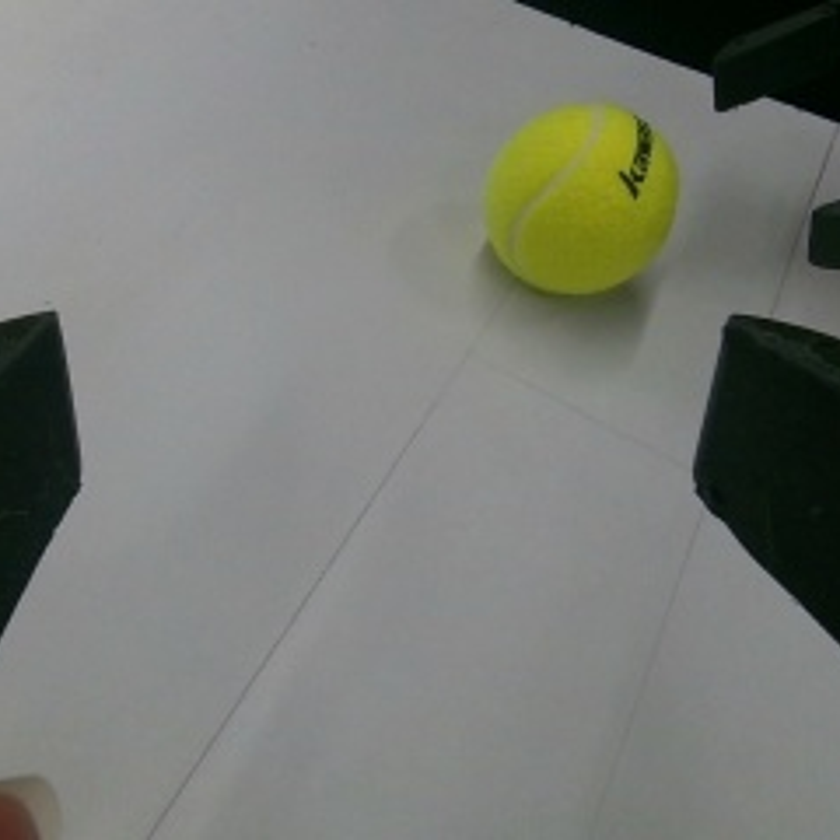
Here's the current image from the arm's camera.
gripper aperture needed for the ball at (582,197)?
6.3cm
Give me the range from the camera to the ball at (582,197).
24.5cm
